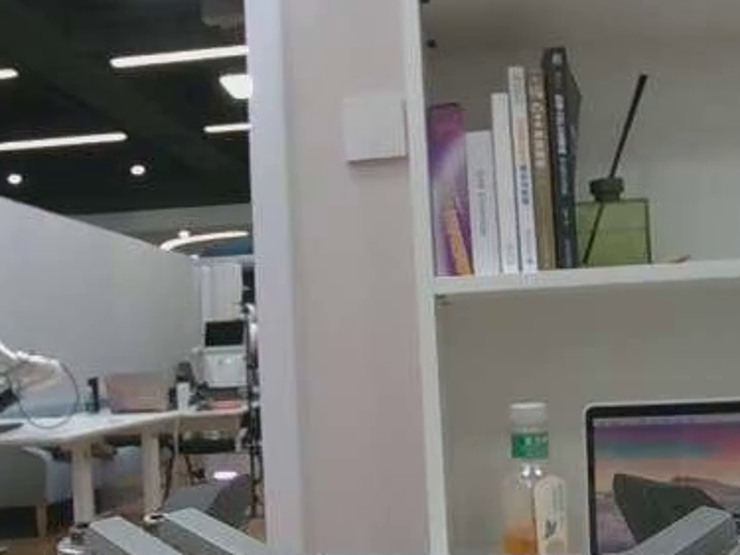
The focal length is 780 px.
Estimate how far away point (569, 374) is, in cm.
104.4
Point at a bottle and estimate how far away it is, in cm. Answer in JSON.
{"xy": [533, 496], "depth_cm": 83.0}
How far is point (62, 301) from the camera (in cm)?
567.3
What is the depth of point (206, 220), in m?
7.183
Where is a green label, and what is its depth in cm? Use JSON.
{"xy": [529, 447], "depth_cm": 82.9}
